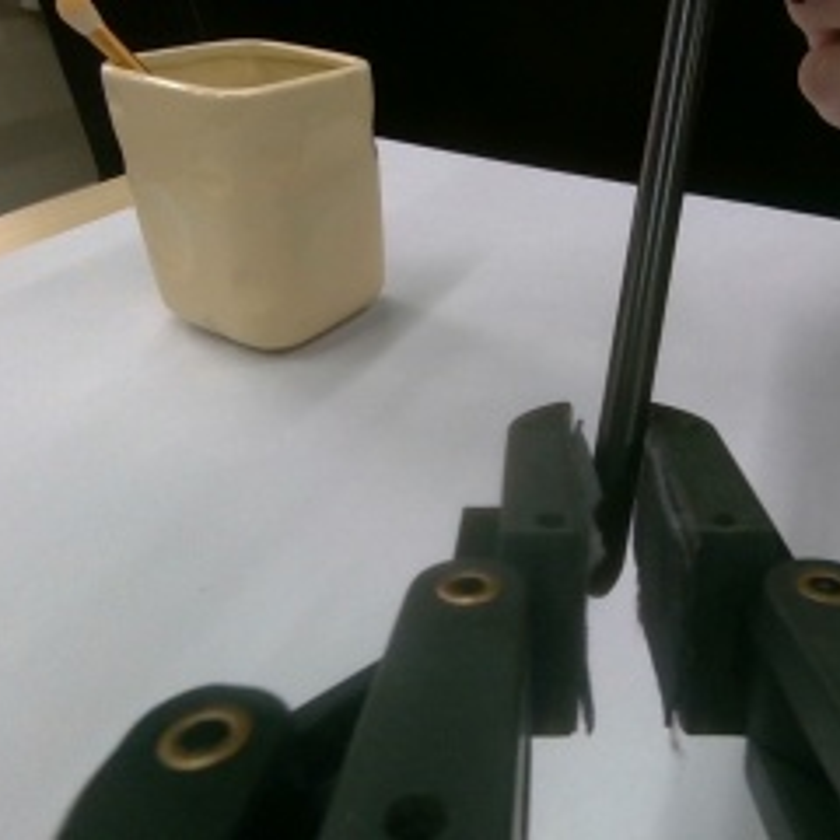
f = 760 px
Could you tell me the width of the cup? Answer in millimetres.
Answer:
Approximately 99 millimeters.
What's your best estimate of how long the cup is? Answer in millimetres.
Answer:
Approximately 138 millimeters.
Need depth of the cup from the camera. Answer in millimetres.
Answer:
Approximately 267 millimeters.
